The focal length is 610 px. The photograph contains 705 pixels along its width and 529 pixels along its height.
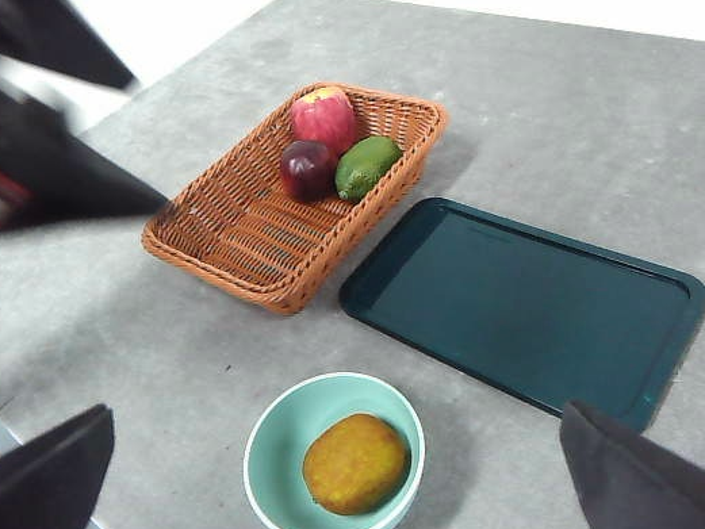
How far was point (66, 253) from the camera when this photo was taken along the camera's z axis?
2.200 ft

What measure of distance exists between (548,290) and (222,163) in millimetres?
339

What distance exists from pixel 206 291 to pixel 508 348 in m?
0.289

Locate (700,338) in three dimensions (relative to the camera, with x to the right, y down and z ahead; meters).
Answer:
(0.258, 0.056, 0.462)

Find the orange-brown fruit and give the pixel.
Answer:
[355, 463]

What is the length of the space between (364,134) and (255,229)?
16.4 centimetres

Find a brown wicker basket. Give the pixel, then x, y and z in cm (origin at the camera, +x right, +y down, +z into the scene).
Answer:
(246, 232), at (-10.9, -3.4, 62.7)

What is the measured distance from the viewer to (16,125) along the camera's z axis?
0.259m

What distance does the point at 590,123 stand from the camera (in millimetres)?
655

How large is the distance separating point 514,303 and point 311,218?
0.223 meters

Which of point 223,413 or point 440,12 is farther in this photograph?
point 440,12

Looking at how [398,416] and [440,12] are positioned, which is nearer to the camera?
[398,416]

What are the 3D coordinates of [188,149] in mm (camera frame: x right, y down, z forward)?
(-206, -145, 768)

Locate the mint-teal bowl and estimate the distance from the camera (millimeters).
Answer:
(283, 429), 440 millimeters

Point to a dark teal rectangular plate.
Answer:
(524, 306)

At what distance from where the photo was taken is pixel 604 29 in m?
0.774

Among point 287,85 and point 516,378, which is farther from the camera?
point 287,85

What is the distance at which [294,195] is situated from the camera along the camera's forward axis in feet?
2.060

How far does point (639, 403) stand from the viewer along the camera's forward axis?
430 millimetres

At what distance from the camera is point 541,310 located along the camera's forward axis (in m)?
0.500

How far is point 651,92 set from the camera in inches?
26.42
